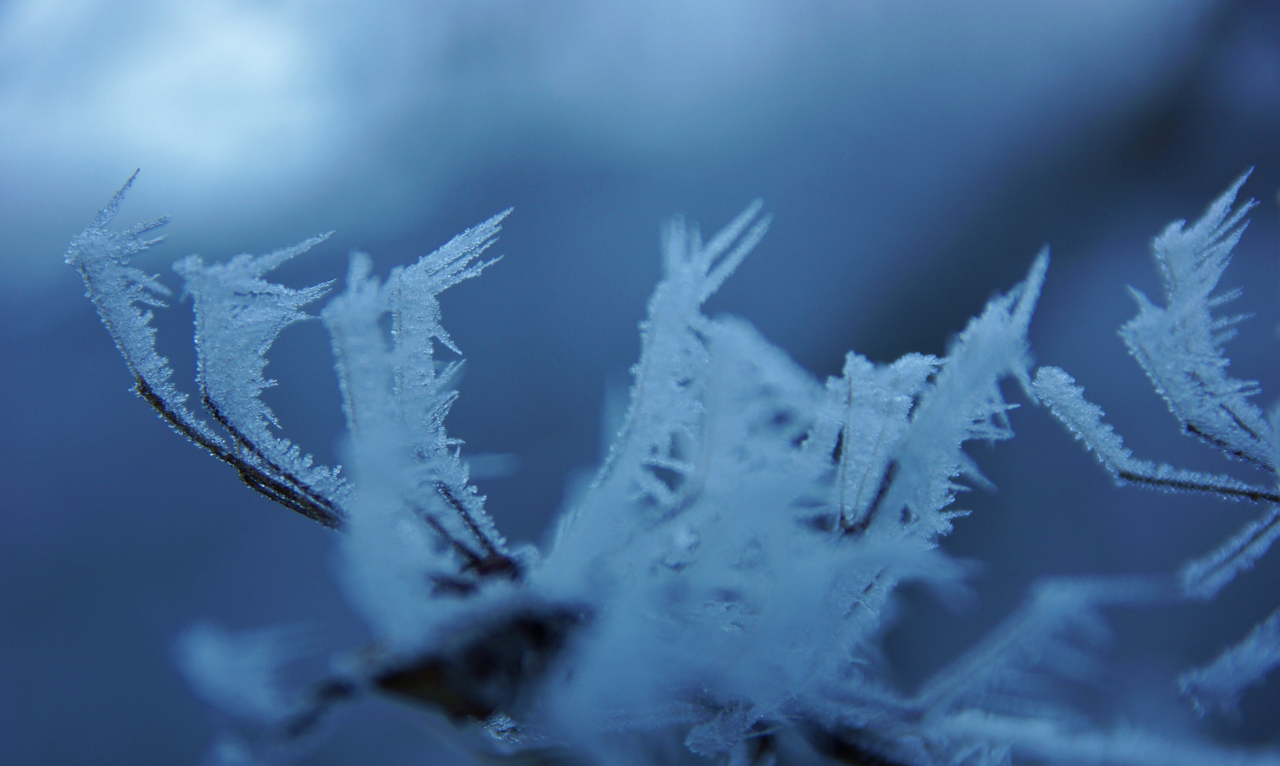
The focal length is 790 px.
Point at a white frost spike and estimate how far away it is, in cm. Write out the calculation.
Location: (1200, 334)
Opposite edges: (1184, 221), (1217, 447)
Apparent size = sqrt((1217 - 1184)^2 + (447 - 221)^2) = 228 px
Physical size ≈ 1.4 cm
Depth = focal length * physical size / apparent size = 790 * 1.4 / 228 = 4.9 cm
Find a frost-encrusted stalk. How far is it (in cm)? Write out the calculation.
Location: (243, 362)
Opposite edges: (228, 262), (328, 513)
Apparent size = sqrt((328 - 228)^2 + (513 - 262)^2) = 270 px
Physical size ≈ 1.6 cm
Depth = focal length * physical size / apparent size = 790 * 1.6 / 270 = 4.7 cm
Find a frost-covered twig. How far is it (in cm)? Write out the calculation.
Location: (154, 367)
Opposite edges: (82, 234), (328, 525)
Apparent size = sqrt((328 - 82)^2 + (525 - 234)^2) = 381 px
Physical size ≈ 2.3 cm
Depth = focal length * physical size / apparent size = 790 * 2.3 / 381 = 4.8 cm
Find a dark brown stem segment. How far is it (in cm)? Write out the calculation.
Location: (247, 469)
Opposite edges: (135, 388), (339, 528)
Apparent size = sqrt((339 - 135)^2 + (528 - 388)^2) = 247 px
Physical size ≈ 1.5 cm
Depth = focal length * physical size / apparent size = 790 * 1.5 / 247 = 4.8 cm
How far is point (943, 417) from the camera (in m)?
0.044
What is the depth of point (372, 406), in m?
0.045
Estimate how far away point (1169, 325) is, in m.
0.046
